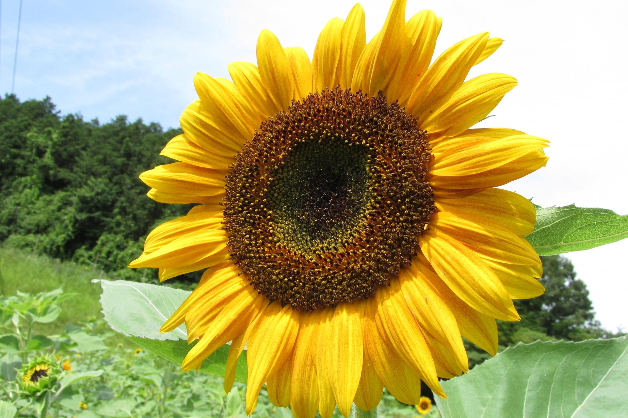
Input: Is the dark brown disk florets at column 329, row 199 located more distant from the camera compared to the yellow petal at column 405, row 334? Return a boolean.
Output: true
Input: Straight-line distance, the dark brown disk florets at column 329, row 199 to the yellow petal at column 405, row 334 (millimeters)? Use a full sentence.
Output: Between the dark brown disk florets at column 329, row 199 and the yellow petal at column 405, row 334, the distance is 112 mm.
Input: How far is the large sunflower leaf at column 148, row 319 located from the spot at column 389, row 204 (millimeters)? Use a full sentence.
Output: The distance of the large sunflower leaf at column 148, row 319 from the spot at column 389, row 204 is about 184 mm.
